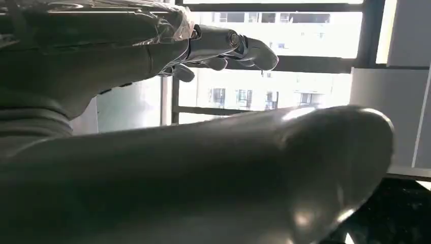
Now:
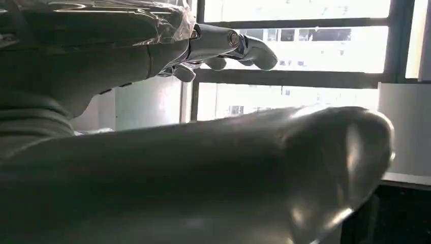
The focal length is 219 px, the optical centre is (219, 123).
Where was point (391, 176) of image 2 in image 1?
hidden
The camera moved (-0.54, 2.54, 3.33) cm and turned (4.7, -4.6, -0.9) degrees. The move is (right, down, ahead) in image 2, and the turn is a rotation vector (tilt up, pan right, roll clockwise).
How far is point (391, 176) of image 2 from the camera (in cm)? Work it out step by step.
In image 1: hidden, so can't triangulate
Depth by eye ≈ 27.9 cm
